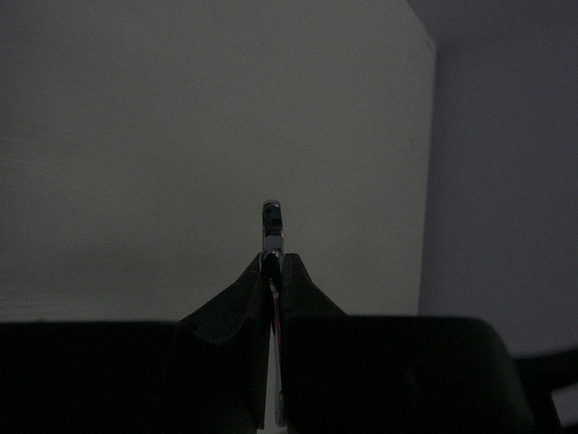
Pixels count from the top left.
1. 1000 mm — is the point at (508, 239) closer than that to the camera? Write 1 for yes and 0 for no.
1
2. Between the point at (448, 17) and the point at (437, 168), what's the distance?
Approx. 305 mm.
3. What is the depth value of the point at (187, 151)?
Approx. 311 mm.
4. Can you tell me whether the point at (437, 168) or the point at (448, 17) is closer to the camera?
The point at (448, 17).
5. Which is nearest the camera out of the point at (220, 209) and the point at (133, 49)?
The point at (133, 49).
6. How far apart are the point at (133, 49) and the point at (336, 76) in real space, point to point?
Approx. 292 mm.
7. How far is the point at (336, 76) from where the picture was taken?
Approx. 486 mm.
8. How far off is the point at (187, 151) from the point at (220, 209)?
Approx. 63 mm.
